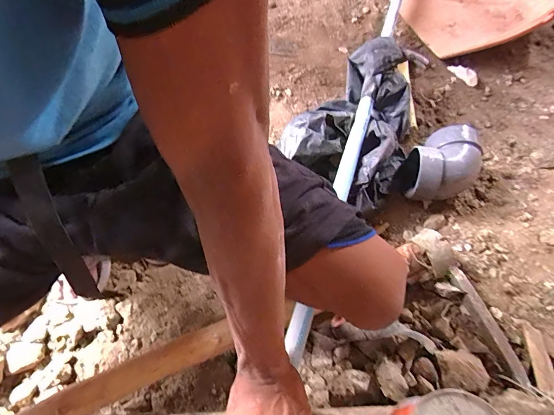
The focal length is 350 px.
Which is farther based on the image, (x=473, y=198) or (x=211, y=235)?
(x=473, y=198)

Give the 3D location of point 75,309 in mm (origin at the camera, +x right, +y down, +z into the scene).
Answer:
(-309, 157, 531)

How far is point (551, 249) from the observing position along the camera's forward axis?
0.592 metres

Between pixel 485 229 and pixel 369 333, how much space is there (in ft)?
1.006

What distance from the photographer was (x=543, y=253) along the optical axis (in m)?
0.588

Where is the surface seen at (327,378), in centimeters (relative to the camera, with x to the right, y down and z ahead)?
(7.1, 24.0, 48.6)

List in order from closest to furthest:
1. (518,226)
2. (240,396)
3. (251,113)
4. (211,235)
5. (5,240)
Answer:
(251,113) < (211,235) < (5,240) < (240,396) < (518,226)

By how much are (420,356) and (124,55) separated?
51.7cm

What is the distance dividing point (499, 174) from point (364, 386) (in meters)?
0.498

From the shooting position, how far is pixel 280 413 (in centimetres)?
35.5

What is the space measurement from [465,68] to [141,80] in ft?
2.935

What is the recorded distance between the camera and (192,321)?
1.658 ft

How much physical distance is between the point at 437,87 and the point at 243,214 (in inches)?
30.09

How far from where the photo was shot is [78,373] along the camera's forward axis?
1.562ft

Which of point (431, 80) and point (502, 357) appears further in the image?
point (431, 80)

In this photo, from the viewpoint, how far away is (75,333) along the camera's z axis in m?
0.507

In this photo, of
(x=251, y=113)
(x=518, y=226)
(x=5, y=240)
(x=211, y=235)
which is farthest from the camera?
(x=518, y=226)

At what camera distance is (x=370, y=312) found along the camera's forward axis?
0.356m

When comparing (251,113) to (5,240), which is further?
(5,240)

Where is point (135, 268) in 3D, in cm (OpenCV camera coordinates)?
(-23.0, 9.9, 56.2)

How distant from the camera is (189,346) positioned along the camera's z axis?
432 mm

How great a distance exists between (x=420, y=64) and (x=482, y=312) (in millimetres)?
626

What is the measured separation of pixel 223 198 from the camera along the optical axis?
21.6 cm
